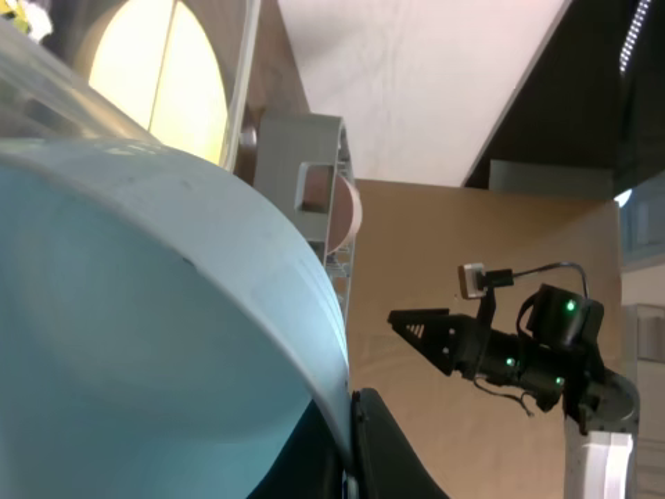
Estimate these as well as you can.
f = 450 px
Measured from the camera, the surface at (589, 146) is 120.7 cm away.
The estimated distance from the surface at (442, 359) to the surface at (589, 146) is 102.0 cm.
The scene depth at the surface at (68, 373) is 13.7 cm.
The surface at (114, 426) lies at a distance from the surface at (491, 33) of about 72.6 cm.
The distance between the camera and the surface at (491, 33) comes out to 67.5 cm.
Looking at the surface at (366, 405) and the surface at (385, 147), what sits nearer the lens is the surface at (366, 405).
